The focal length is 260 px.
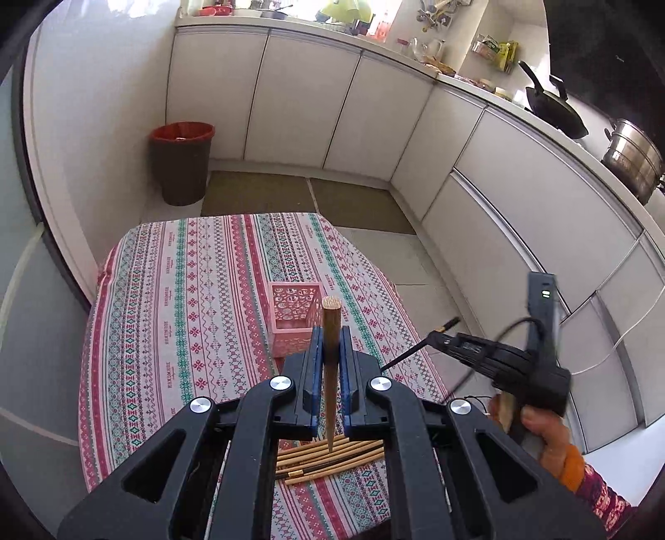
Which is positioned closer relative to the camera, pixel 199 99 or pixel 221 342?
pixel 221 342

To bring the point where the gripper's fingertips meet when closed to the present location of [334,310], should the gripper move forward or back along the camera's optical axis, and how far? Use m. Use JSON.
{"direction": "back", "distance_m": 0.024}

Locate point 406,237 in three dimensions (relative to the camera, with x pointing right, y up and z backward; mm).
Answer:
(351, 161, -1184)

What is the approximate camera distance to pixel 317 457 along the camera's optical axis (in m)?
0.280

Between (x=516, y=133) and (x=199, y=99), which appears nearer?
(x=516, y=133)

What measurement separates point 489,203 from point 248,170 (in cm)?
108.2

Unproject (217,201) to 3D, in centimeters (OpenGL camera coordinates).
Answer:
(-48.7, 29.4, -97.9)

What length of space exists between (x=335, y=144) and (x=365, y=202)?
33.9 cm

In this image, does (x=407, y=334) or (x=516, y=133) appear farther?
(x=516, y=133)

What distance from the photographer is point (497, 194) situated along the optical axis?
2.370 ft

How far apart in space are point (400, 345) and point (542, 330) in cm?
31.6

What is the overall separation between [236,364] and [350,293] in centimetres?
25.6

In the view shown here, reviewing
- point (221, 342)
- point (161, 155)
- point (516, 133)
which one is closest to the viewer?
point (221, 342)

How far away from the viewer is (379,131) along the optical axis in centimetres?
112.1

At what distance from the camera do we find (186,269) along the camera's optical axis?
1.382 ft

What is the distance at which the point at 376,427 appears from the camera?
0.067m

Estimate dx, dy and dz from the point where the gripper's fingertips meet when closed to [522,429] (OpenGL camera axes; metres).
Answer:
(0.151, -0.091, 0.000)

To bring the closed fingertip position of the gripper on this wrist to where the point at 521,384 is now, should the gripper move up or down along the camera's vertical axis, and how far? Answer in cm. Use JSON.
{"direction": "down", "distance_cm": 5.0}

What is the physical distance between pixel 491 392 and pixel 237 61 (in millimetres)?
1605

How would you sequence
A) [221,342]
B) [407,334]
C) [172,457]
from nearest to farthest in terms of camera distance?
1. [172,457]
2. [221,342]
3. [407,334]

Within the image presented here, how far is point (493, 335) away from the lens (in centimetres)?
74.0

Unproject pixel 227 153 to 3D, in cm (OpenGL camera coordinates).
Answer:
(-49.8, 55.5, -105.0)

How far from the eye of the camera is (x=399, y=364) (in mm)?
422

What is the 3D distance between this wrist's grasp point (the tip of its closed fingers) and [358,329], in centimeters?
33.0

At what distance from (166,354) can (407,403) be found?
375 millimetres

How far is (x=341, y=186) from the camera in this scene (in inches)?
52.20

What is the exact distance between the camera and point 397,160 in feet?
4.204
